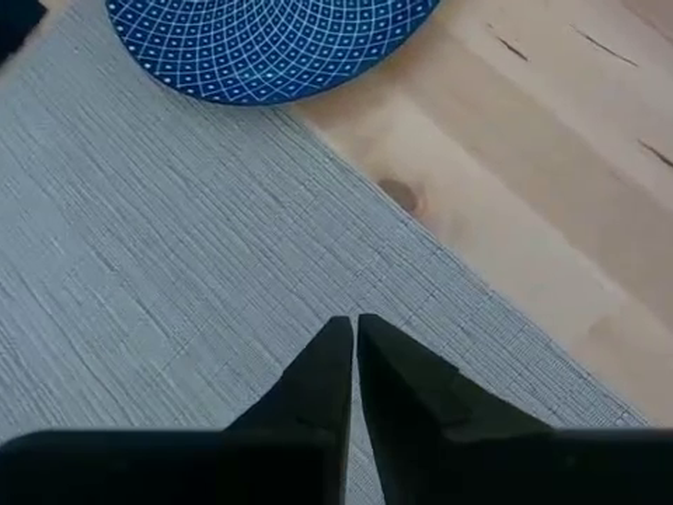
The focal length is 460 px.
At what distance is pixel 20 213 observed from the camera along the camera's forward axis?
26.9cm

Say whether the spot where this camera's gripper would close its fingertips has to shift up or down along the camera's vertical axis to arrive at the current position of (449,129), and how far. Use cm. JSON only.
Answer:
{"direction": "up", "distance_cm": 8.3}

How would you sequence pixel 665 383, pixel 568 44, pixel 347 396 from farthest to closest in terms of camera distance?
pixel 568 44
pixel 665 383
pixel 347 396

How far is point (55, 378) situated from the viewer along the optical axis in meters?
0.249

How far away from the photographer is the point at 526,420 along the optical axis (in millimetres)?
62

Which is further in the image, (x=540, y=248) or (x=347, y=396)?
(x=540, y=248)

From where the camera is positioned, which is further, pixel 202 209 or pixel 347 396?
pixel 202 209

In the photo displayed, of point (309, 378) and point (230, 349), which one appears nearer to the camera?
point (309, 378)

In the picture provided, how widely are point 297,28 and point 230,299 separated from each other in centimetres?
15.7

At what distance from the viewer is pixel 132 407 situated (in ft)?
0.787

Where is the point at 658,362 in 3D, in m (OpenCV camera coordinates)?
(0.144, 0.049, 0.211)

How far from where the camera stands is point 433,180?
237 mm

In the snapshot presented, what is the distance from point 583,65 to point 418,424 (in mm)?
236

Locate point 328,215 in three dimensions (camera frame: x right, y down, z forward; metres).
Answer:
(-0.005, -0.020, 0.242)

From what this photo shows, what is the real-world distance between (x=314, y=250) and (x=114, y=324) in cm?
12.2

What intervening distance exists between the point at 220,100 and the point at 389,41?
0.315 ft

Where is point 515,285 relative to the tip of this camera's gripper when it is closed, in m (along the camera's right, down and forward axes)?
(0.082, -0.004, 0.114)

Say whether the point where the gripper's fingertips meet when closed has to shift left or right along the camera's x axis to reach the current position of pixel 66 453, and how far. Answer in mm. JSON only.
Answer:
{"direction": "left", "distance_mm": 24}

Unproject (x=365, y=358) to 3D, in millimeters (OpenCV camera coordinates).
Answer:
(6, 22, 93)

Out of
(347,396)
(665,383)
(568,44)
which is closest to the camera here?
(347,396)

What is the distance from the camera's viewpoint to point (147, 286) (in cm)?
24.9

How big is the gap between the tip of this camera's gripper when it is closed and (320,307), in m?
0.126

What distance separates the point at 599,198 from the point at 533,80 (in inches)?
2.68

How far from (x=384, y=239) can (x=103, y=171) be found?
173 millimetres

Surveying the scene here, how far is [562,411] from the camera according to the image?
21.3 cm

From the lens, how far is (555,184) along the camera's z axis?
228 mm

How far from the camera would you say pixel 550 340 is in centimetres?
21.8
